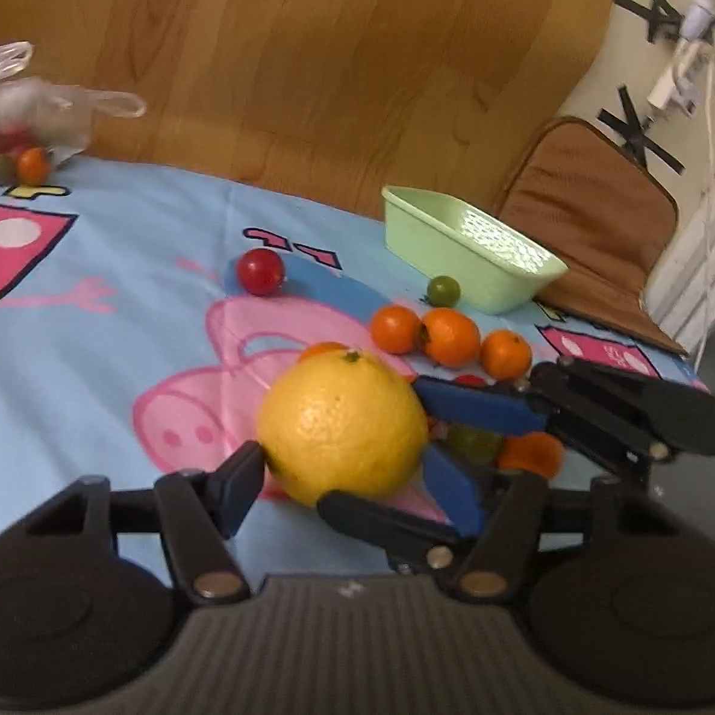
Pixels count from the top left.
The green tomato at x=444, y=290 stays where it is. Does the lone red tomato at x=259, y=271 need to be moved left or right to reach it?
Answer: Right.
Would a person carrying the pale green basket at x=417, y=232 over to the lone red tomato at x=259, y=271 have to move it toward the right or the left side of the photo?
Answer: Left.
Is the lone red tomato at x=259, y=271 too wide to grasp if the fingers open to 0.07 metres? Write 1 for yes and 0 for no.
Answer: 0
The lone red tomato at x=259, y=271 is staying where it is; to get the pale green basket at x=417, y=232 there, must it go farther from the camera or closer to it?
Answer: Closer.
